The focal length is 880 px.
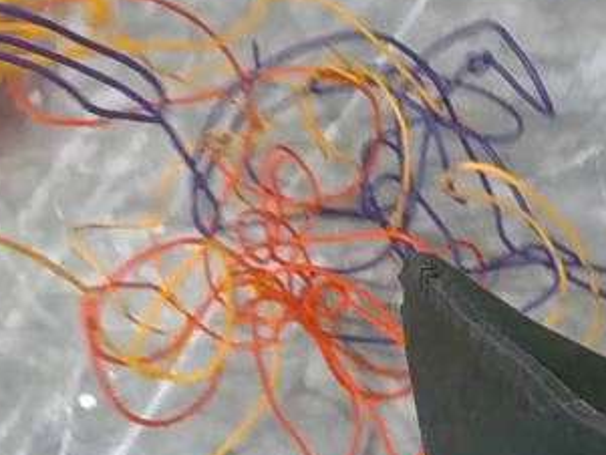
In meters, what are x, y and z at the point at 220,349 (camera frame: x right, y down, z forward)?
(-0.032, 0.046, 0.334)

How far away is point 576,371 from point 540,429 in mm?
11

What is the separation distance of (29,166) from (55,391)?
103mm

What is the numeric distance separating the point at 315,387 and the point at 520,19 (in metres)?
0.149

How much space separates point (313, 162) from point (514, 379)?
0.244 m

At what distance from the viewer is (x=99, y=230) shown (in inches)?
14.44

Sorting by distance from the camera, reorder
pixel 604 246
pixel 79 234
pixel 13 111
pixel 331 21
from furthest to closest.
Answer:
1. pixel 13 111
2. pixel 79 234
3. pixel 331 21
4. pixel 604 246

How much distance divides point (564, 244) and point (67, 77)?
22.9cm

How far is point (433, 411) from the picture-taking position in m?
0.129

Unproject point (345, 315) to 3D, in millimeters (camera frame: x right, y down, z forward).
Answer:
(14, 31, 316)

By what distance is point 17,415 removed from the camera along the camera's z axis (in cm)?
36.5

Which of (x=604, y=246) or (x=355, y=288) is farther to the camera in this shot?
(x=355, y=288)

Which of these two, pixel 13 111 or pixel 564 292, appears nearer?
pixel 564 292

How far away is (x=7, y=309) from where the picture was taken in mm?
379

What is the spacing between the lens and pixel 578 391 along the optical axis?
89mm

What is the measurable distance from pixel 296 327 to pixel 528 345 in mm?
223

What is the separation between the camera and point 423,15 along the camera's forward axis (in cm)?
32.6

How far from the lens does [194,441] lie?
330mm

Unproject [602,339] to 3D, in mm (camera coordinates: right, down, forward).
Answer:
(91, 34, 282)

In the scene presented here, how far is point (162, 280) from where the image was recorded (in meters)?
0.350

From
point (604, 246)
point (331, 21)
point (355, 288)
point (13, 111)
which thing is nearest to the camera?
point (604, 246)

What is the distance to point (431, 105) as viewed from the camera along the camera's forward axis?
31.8 cm
